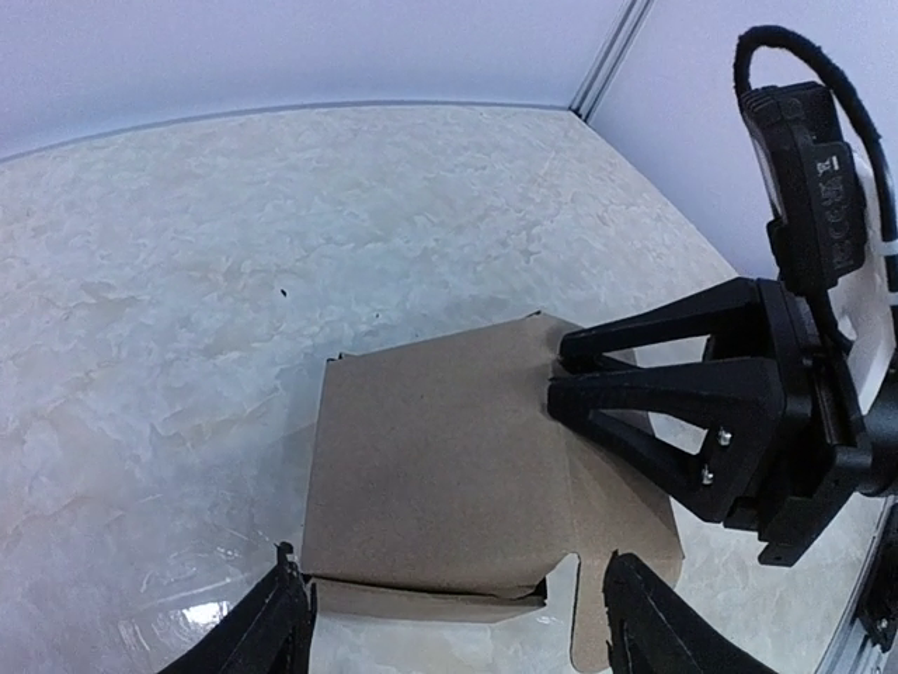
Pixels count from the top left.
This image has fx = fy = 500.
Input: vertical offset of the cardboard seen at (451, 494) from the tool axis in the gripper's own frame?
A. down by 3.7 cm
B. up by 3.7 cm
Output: A
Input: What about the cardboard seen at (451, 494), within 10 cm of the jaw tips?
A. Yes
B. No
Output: A
